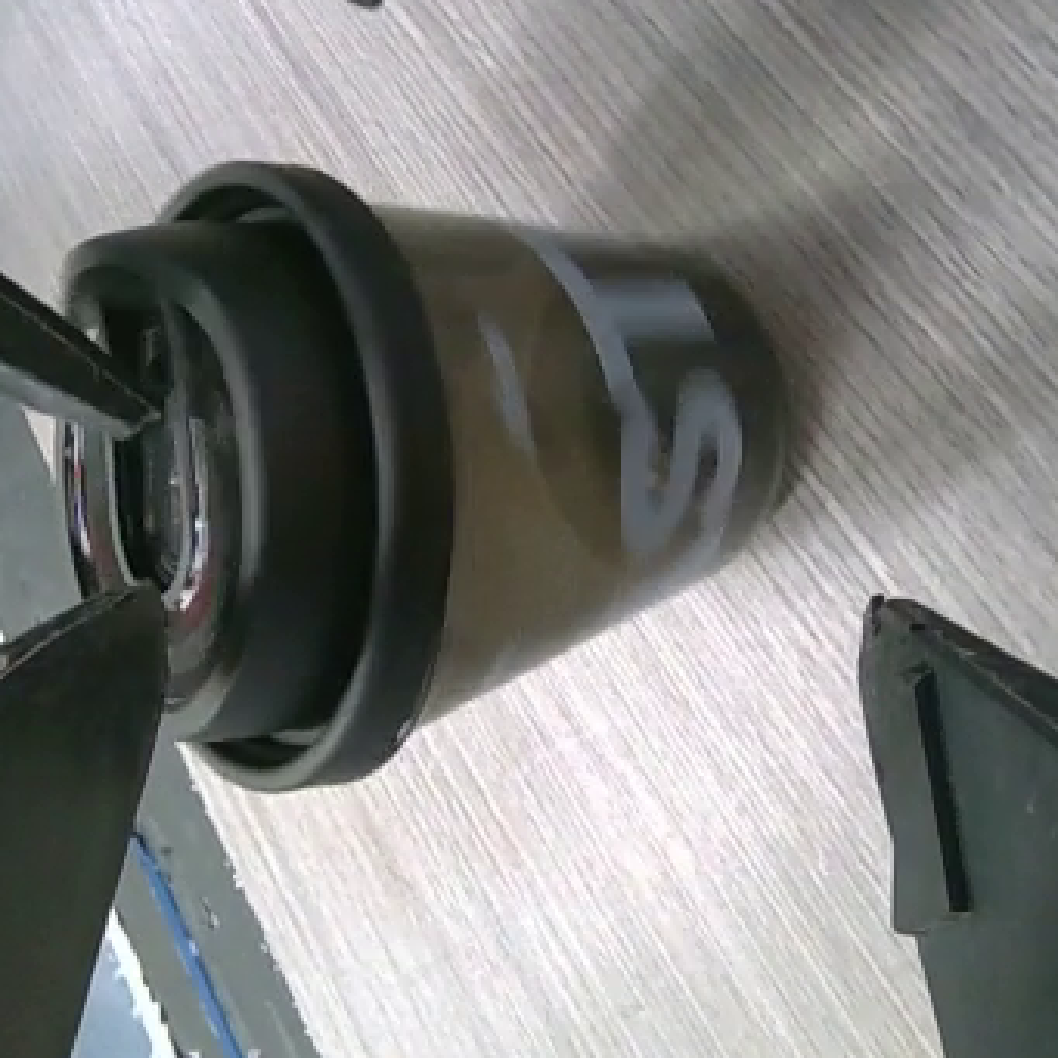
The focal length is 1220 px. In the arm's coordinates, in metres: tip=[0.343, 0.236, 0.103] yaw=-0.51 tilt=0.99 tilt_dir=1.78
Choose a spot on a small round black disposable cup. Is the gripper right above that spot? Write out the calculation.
Small round black disposable cup: pixel (476, 432)
Going straight down, the gripper lands at: (876, 513)
Error right in the image ~ -0.009 m
Error up in the image ~ 0.022 m
Image right, in the arm's axes = (cos(yaw), sin(yaw)) = (cos(-0.51), sin(-0.51)) = (0.873, -0.488)
Image up, in the arm's axes = (-sin(yaw), cos(yaw)) = (0.488, 0.873)
Move = error right * image right + error up * image up = -0.009 * (0.873, -0.488) + 0.022 * (0.488, 0.873) = (0.003, 0.024) m
Target = tip + move = (0.343, 0.236) + (0.003, 0.024) = (0.346, 0.260) m
Distance to move = sqrt(0.003**2 + 0.024**2) = 0.024 m
Lined up (within 0.02 m)? 0.024 >= 0.02, so no
